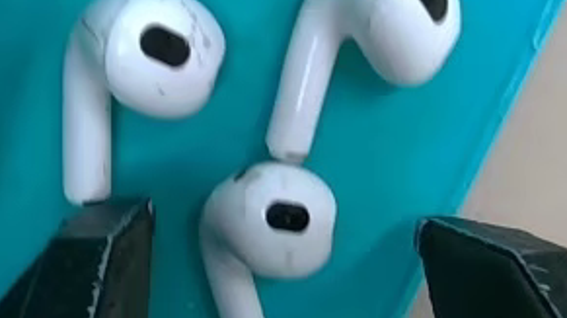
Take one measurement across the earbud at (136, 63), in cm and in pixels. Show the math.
True span ≈ 2.3 cm
Edge pixels: (63, 134), (199, 3)
Span in the image = √((199 − 63)² + (134 − 3)²) = 189 px
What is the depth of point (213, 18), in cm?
9.3
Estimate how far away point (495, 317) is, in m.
0.08
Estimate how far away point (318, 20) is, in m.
0.09
